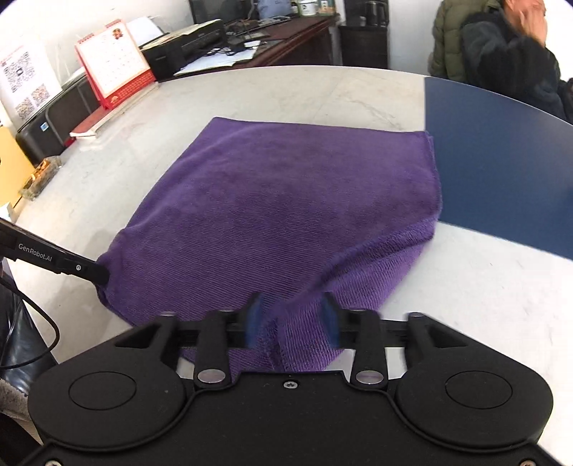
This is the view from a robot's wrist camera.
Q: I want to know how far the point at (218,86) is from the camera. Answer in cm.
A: 51.1
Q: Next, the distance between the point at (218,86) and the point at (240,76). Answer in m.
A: 0.060
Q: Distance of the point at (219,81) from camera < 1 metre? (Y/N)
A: Y.
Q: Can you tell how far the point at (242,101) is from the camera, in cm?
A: 43.0
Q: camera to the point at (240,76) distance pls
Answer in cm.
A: 52.8
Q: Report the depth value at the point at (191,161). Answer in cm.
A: 32.2
